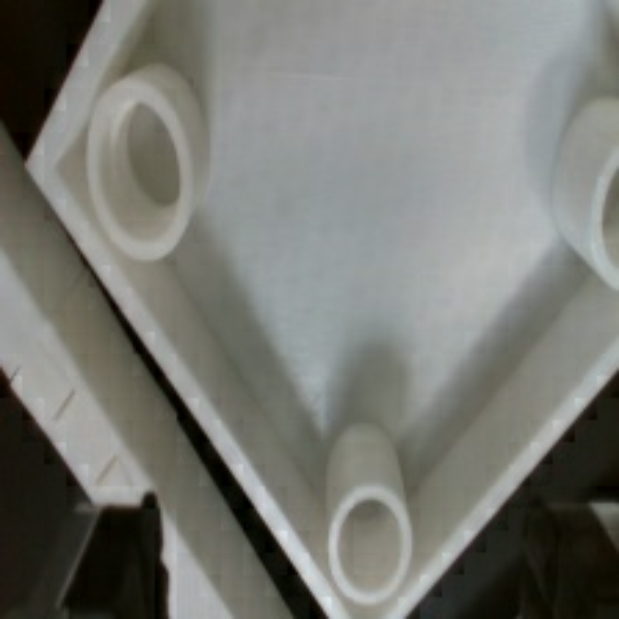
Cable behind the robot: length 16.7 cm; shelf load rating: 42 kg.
Q: Find the distance between the point at <360, 277> and the camera. (in centimetres)
A: Roughly 17.2 centimeters from the viewpoint.
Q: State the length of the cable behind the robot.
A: The cable behind the robot is 16.7 cm long.
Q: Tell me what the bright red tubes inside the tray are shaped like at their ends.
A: The tubes are white, with round ends.
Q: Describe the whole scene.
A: A pale, shallow tray-like part with raised edges fills most of the view, with hollow round posts standing near its corners. Another pale piece lies alongside it on the left. The background is dark, and dark gripper fingers show at the bottom corners.
Q: I want to know how far the point at <205, 250> is from the camera. (in centimetres)
A: About 16.7 centimeters.
Q: What's the depth of the point at <562, 305> in this frame in centimetres?
A: Around 17.3 centimeters.
Q: Does the point at <84, 332> fall at a range of less than 9 centimeters from the camera? Reply YES or NO.
A: NO
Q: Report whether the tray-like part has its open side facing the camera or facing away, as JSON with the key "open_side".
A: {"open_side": "facing the camera"}
